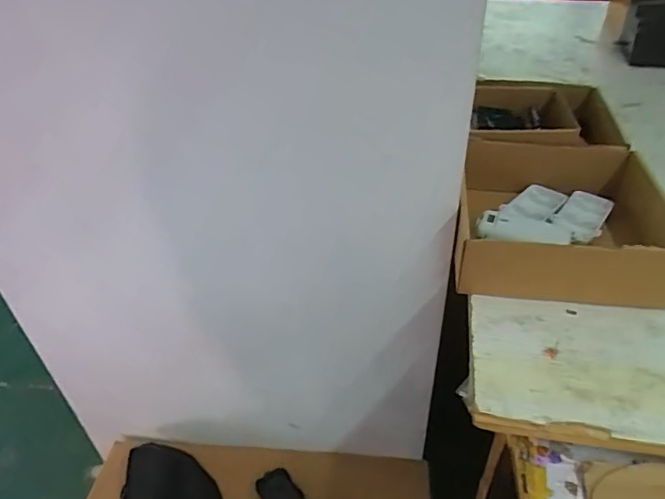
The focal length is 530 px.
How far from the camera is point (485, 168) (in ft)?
2.173

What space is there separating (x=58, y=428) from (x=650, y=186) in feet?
4.365

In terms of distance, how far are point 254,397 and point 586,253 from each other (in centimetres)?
49.8

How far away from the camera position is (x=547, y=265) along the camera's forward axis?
483 millimetres

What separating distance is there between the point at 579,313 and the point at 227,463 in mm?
573

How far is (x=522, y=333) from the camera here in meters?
0.476

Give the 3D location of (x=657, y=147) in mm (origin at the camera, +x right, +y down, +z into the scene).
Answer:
(445, -139, 715)

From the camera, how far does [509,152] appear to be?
618 millimetres

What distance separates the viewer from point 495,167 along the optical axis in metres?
0.653

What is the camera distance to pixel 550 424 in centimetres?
41.0

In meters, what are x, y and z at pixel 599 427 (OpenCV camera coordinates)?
(0.209, 0.139, 0.409)

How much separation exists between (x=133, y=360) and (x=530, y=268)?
550mm

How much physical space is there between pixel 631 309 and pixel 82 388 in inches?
28.86

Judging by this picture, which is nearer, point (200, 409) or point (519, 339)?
point (519, 339)

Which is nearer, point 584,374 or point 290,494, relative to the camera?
point 584,374

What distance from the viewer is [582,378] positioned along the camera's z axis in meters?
0.439

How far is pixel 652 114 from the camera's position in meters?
0.802

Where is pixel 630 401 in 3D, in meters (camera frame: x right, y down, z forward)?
(0.240, 0.122, 0.422)

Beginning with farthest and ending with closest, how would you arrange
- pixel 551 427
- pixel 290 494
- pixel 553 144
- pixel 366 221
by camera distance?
pixel 290 494, pixel 553 144, pixel 366 221, pixel 551 427

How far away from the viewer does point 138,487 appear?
78.6 cm

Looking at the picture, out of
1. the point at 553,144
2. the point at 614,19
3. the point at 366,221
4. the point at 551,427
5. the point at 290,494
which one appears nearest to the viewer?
the point at 551,427

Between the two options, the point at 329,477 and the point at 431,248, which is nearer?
the point at 431,248

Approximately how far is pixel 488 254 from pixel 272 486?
51.6 centimetres
